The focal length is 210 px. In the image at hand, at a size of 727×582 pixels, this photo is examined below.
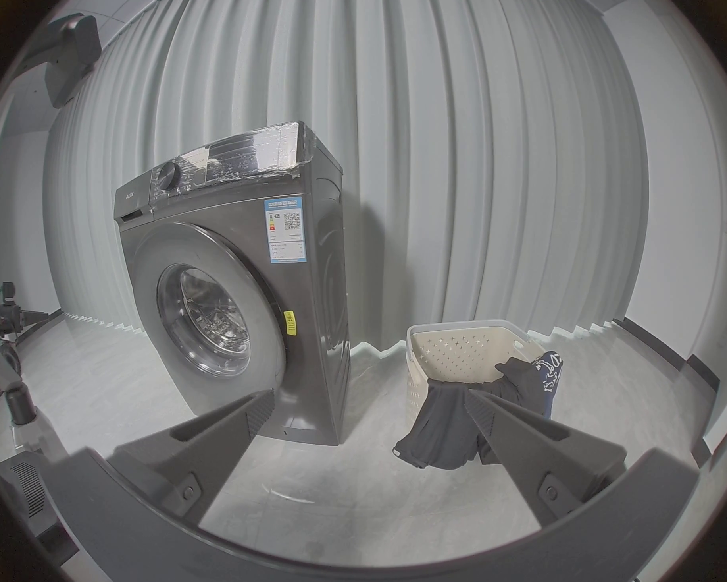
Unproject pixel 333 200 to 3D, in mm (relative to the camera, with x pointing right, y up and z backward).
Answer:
(-80, 240, -516)

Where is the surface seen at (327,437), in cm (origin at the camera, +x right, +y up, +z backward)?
(-11.1, -44.8, -54.6)

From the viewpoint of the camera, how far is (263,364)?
39.4 centimetres

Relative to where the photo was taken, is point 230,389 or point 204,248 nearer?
point 204,248

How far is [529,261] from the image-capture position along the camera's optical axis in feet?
2.88

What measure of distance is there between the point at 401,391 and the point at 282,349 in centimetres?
61.1

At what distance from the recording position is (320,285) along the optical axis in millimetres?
391

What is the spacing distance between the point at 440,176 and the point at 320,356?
79.1 cm

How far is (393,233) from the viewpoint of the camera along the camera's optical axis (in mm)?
841

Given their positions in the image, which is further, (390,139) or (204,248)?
(390,139)

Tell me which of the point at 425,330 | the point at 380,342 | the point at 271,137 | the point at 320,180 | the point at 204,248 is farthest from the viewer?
the point at 380,342

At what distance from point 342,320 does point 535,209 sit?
104.7cm

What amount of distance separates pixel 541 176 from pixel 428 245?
690 mm

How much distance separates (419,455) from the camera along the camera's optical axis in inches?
17.31

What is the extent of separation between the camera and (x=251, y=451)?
52.9 cm

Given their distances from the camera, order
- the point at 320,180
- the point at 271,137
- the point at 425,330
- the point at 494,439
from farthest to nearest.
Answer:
the point at 425,330 > the point at 320,180 > the point at 271,137 > the point at 494,439

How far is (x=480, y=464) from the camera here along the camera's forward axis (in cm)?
46.9

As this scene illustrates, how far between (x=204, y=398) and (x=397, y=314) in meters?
0.87

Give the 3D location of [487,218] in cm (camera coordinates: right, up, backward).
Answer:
(55.2, 32.3, -80.5)

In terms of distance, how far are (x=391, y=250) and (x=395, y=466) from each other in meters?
0.79

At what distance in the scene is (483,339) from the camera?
2.108ft

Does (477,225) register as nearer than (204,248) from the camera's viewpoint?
No

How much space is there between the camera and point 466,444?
396 mm
